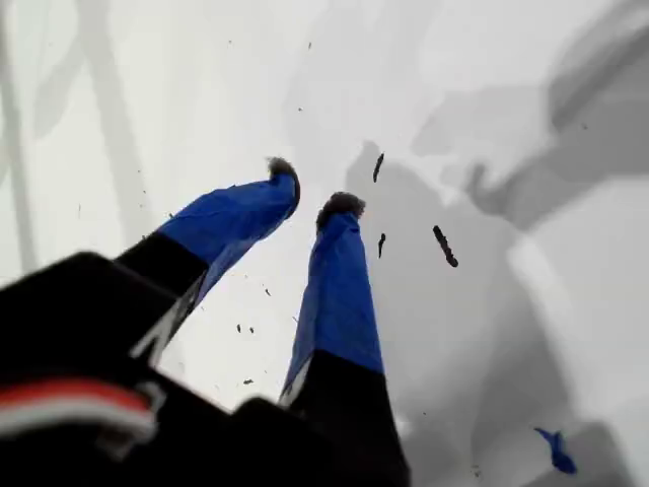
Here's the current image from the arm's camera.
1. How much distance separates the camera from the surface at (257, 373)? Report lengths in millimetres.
Approx. 241 mm
